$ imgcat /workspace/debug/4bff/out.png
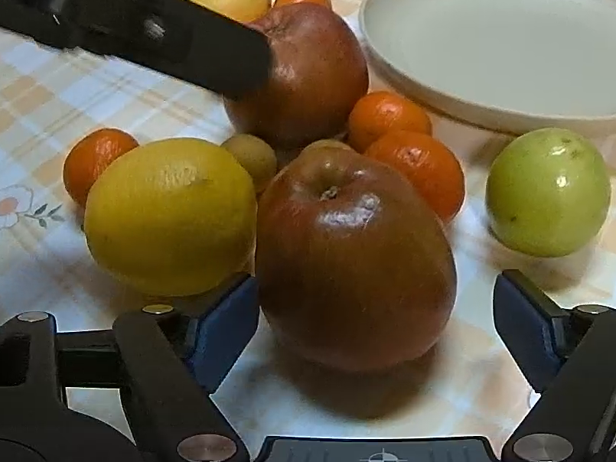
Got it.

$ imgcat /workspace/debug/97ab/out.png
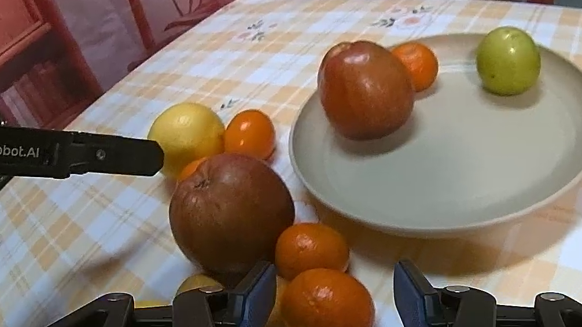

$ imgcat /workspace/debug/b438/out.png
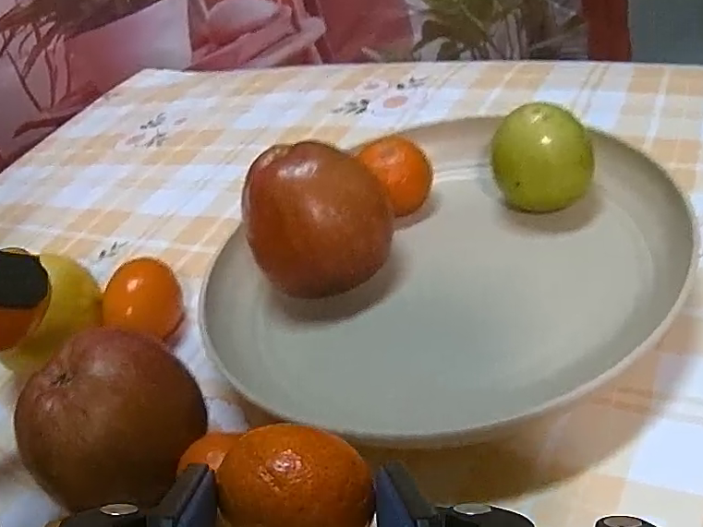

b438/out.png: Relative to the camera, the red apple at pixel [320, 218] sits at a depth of 10.3 inches.
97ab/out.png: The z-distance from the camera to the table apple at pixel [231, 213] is 8.0 inches.
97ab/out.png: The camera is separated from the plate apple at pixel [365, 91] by 10.1 inches.
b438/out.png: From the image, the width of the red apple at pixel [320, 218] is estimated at 2.3 inches.
